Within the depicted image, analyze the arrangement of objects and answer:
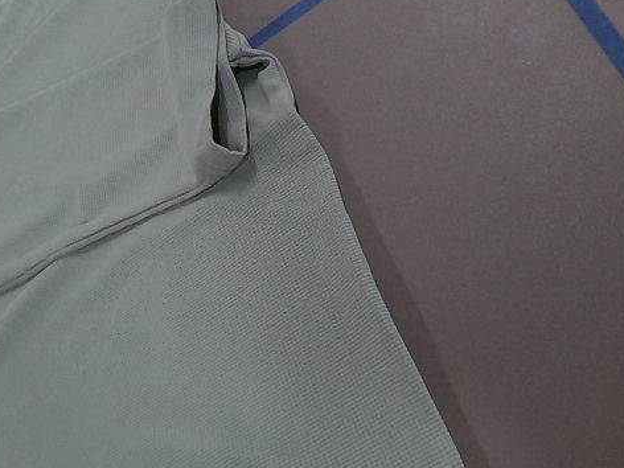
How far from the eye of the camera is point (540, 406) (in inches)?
9.77

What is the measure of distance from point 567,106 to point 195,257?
21.2cm

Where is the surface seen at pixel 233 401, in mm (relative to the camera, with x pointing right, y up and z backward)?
(-40, -86, -315)

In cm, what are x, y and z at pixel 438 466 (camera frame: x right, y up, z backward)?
(5.4, -9.9, -25.5)

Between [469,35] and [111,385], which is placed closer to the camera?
[469,35]

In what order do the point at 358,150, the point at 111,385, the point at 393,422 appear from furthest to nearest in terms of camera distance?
the point at 111,385
the point at 358,150
the point at 393,422

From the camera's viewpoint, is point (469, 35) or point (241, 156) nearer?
point (469, 35)

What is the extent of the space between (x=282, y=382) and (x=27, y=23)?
375 mm

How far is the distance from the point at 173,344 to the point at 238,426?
2.48 inches

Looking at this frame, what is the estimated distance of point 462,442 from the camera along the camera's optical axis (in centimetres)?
25.8

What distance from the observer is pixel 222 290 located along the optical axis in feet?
1.106

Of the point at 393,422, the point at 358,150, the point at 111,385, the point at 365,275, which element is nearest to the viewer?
the point at 393,422

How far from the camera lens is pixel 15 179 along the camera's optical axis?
44.4 cm

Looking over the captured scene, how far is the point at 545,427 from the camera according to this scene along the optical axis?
0.245m

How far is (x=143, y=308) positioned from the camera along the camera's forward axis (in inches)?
14.16

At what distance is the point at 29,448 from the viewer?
14.60 inches

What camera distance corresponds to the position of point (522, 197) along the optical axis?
10.91 inches

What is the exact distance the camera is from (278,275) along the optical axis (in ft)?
1.061

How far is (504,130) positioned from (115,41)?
0.287 meters

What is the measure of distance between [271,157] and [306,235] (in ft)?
0.173

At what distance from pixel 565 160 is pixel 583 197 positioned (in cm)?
2.0

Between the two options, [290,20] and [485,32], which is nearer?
[485,32]

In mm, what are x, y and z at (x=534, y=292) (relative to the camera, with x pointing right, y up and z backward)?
(98, -26, -262)
